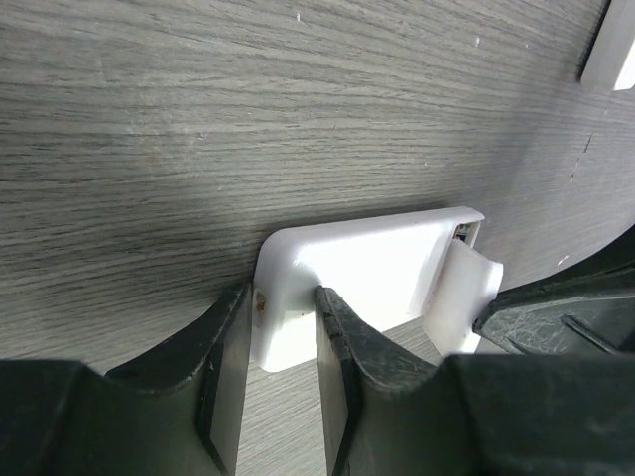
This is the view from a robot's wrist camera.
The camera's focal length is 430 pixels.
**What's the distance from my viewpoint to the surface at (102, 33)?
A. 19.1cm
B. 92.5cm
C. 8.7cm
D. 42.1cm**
C.

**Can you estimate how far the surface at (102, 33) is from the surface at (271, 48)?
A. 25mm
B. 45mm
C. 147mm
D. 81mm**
B.

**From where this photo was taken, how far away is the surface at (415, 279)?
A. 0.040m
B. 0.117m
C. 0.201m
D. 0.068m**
C.

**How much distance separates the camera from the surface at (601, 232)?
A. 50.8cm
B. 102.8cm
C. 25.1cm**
A.

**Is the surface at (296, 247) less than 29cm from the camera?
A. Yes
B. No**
A.

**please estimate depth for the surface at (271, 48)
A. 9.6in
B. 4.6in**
B.

